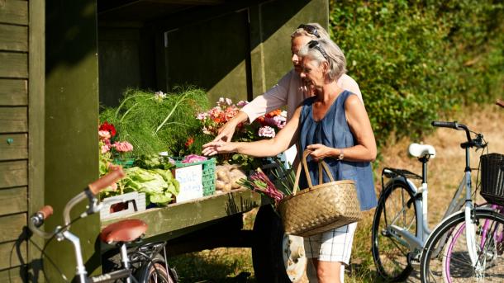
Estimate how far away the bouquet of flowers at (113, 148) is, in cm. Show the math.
Edges: (105, 121), (105, 174)
True span ≈ 32.6 cm
Span in pixels = 174 − 121 = 53 px
Focal length ≈ 790 px
Distance = focal length × true span ÷ span in pixels = 790 × 32.6 ÷ 53 = 485.9 cm
